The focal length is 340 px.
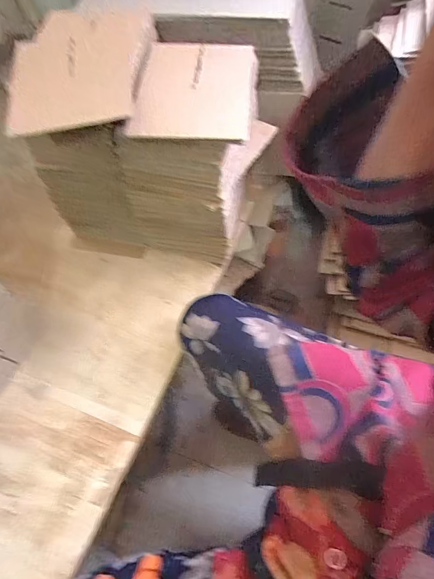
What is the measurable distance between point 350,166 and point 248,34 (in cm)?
43.6

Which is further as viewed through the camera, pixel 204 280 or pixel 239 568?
pixel 204 280

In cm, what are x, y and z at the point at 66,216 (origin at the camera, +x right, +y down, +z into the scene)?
(-25.5, -12.1, 62.4)

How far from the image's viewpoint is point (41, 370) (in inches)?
21.23

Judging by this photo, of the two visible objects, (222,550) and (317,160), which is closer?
(317,160)

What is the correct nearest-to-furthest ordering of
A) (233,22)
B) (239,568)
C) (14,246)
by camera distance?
(239,568) → (233,22) → (14,246)

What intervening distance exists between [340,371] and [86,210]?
47.9cm

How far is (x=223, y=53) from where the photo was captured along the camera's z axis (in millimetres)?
522

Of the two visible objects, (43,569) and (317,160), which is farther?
(43,569)

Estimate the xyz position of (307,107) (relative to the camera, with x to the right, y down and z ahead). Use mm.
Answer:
(55, -106, 208)

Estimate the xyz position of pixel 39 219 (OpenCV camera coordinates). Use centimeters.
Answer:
(-34.2, -13.1, 71.1)

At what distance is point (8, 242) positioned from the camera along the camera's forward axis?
691mm

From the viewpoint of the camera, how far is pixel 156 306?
1.906ft

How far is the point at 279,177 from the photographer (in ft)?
2.271

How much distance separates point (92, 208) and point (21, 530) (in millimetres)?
470

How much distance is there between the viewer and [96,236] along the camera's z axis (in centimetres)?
64.9

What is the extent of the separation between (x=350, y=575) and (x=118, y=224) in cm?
56.7

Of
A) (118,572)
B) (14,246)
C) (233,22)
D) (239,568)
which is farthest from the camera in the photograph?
(14,246)

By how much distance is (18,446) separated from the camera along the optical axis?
1.582ft

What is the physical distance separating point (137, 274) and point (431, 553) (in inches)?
21.79

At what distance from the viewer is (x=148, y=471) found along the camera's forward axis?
0.740 metres

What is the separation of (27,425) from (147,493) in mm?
355

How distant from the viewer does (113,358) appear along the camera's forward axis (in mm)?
540
